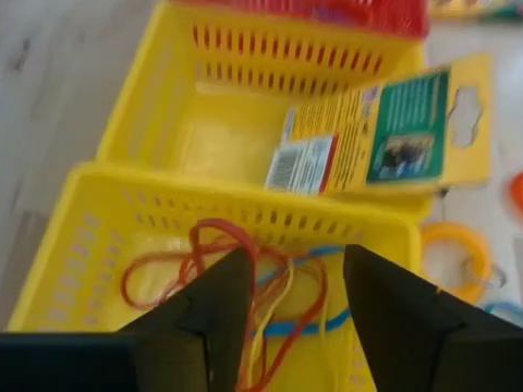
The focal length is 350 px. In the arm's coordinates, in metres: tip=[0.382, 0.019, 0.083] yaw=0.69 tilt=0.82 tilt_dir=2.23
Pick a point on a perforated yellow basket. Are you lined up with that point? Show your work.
Perforated yellow basket: pixel (114, 218)
Where the gripper would land if lowered straight down: (283, 309)
Error right in the image ≈ -0.085 m
Error up in the image ≈ 0.037 m
Image right, in the arm's axes = (cos(yaw), sin(yaw)) = (cos(0.69), sin(0.69)) = (0.771, 0.637)
Image up, in the arm's axes = (-sin(yaw), cos(yaw)) = (-0.637, 0.771)
Move = error right * image right + error up * image up = -0.085 * (0.771, 0.637) + 0.037 * (-0.637, 0.771) = (-0.089, -0.026) m
Target = tip + move = (0.382, 0.019) + (-0.089, -0.026) = (0.293, -0.007) m
Length of the move = sqrt((-0.089)^2 + (-0.026)^2) = 0.093 m
Lined up (within 0.02 m)? 0.093 >= 0.02, so no
